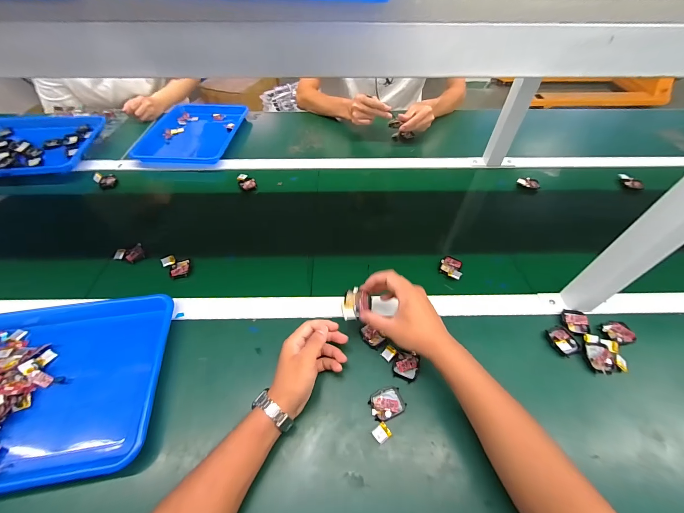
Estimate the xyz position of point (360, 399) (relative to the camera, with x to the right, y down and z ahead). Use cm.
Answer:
(2.7, 20.8, 42.9)

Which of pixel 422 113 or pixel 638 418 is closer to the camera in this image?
pixel 638 418

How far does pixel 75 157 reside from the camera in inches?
29.46

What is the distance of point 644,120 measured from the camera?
0.872m

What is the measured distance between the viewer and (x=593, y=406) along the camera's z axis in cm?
42.1

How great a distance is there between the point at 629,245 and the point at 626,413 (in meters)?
0.233

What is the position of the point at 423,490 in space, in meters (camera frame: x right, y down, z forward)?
(0.099, 0.285, 0.359)

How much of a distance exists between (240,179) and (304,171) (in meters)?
0.161

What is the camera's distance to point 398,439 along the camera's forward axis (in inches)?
15.53

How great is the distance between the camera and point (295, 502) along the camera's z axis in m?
0.348

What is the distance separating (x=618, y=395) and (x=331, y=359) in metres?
0.417

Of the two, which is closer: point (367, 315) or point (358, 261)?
point (367, 315)

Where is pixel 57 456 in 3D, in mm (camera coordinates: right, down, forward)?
(-360, 252, 373)

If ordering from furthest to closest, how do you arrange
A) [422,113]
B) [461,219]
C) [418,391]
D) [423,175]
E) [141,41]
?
[423,175]
[461,219]
[422,113]
[418,391]
[141,41]

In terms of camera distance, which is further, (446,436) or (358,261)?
(358,261)

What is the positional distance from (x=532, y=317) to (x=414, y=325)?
0.252m

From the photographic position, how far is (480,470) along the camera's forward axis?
36.6 centimetres

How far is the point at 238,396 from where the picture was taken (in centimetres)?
43.5

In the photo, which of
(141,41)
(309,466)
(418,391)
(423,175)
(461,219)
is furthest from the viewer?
(423,175)

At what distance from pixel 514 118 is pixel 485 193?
0.712ft

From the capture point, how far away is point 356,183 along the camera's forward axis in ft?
3.876

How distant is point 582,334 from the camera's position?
47.4cm

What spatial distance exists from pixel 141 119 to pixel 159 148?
161 millimetres
